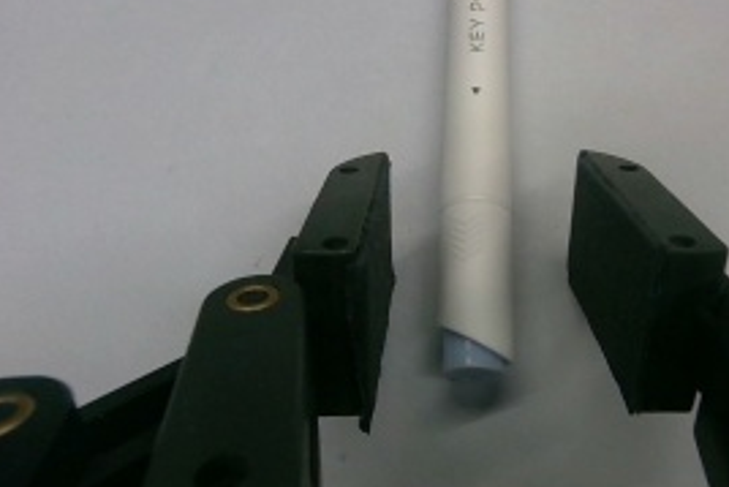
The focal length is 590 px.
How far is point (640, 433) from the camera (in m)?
0.095
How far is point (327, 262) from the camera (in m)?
0.072
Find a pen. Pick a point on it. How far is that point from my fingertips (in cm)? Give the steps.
Where the fingertips would meet: pixel (495, 239), depth ≈ 11.2 cm
Pen: pixel (474, 175), depth ≈ 10.8 cm
Forward = object depth - fingertip depth = 10.8 - 11.2 = -0.4 cm
Right of the fingertips ≈ -0.4 cm
Down from the fingertips ≈ -1.2 cm
Straight-line distance = sqrt(forward^2 + right^2 + down^2) = sqrt((-0.4)^2 + (-0.4)^2 + (-1.2)^2) = 1.3 cm
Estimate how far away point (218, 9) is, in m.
0.140
